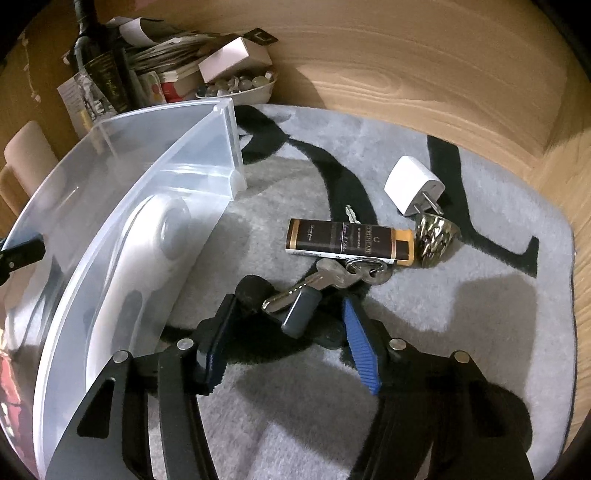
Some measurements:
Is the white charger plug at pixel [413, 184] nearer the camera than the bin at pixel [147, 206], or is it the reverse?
The bin.

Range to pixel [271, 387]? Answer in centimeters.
I'd say 9.9 cm.

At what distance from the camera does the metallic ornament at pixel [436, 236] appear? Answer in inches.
Depth: 4.8 in.

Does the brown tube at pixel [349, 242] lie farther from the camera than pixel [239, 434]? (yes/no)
yes

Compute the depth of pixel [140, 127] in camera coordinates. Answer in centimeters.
Somewhere near 14.3 cm.

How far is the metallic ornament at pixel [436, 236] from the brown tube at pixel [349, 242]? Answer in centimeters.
I get 5.7 cm.

